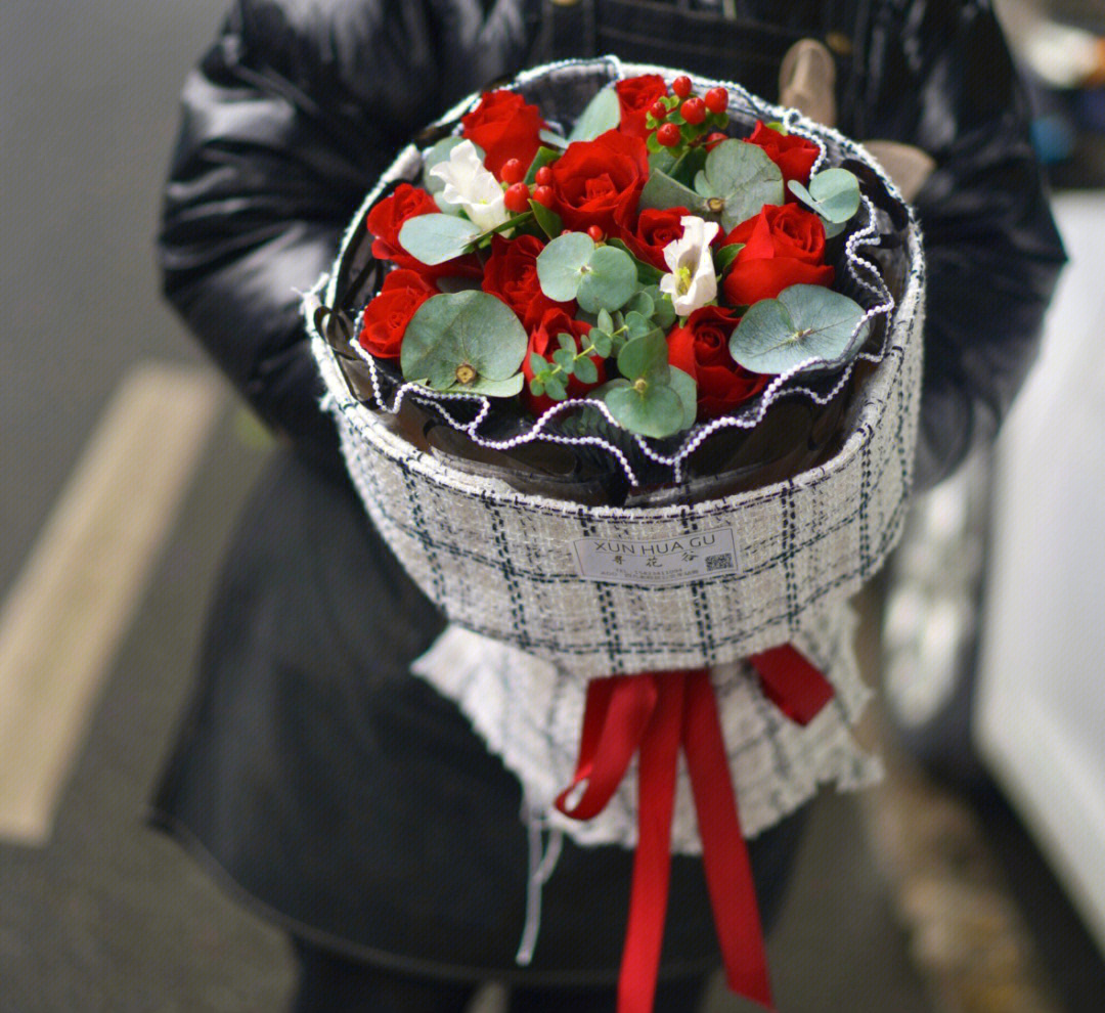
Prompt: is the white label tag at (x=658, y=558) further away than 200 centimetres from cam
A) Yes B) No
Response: B)

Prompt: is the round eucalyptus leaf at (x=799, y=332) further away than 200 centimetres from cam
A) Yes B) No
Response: B)

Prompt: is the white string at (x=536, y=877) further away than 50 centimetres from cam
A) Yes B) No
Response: A)

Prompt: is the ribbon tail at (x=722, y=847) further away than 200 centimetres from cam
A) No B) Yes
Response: A)

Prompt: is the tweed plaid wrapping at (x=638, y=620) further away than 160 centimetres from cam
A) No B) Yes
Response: A)

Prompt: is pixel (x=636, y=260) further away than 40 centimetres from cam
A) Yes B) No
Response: A)

